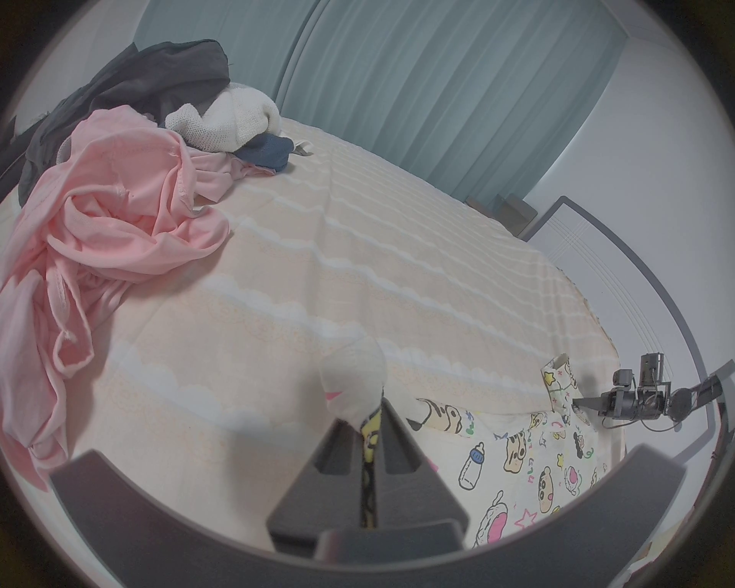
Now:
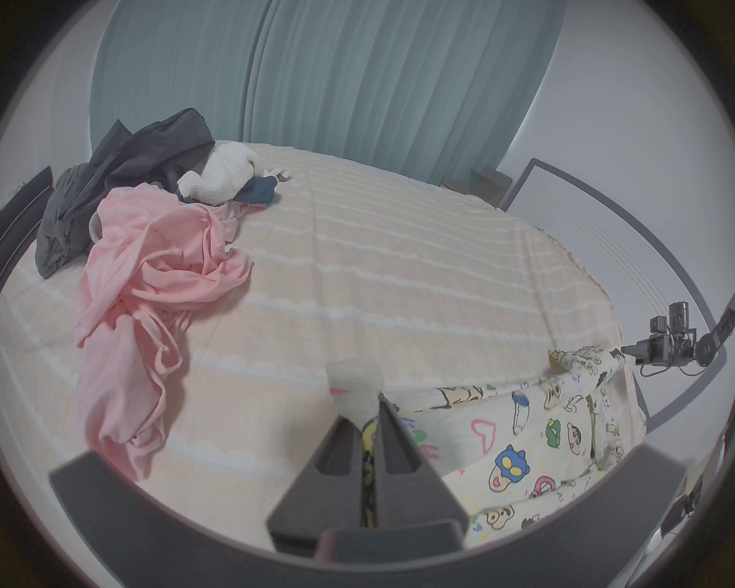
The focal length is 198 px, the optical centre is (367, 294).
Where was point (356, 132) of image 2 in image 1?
[390, 130]
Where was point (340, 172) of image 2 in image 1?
[367, 163]
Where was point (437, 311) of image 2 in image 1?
[462, 346]
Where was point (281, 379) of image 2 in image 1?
[225, 424]
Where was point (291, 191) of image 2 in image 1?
[308, 166]
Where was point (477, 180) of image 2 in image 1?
[501, 206]
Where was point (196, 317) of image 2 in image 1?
[132, 294]
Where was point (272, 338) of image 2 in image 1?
[224, 352]
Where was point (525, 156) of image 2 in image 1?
[555, 192]
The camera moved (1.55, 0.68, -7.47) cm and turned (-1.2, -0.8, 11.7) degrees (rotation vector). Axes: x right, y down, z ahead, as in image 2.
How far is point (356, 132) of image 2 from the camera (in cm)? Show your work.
Same point in image 1: (390, 130)
Lens distortion: too large to triangulate
Depth by eye: about 99.7 cm
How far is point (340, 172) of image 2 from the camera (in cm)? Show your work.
Same point in image 1: (367, 163)
Lens distortion: too large to triangulate
Depth by eye: about 65.6 cm
